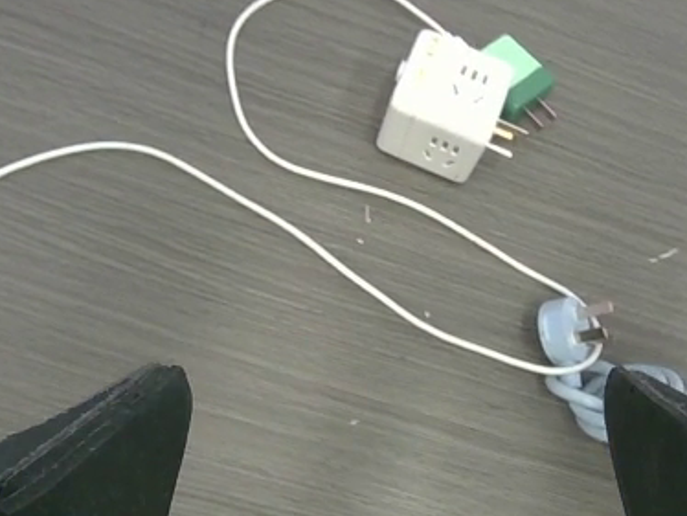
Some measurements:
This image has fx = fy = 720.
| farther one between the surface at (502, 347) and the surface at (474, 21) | The surface at (474, 21) |
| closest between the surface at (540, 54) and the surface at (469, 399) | The surface at (469, 399) |
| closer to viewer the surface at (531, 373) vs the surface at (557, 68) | The surface at (531, 373) |
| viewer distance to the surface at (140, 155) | 16 in |
